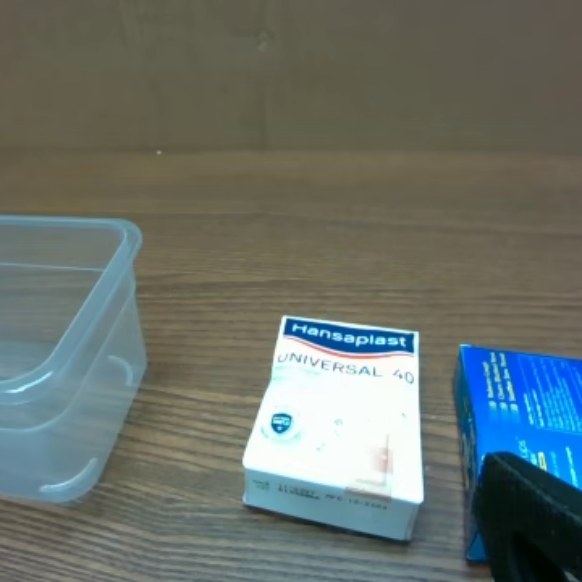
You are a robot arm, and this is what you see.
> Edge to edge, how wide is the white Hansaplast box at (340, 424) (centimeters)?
Close to 7.5 cm.
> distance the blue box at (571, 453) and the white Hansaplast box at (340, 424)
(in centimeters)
Roughly 10.2 cm.
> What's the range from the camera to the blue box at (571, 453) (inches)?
Maybe 9.2 in.
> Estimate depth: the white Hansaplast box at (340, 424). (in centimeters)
About 25.0 cm.
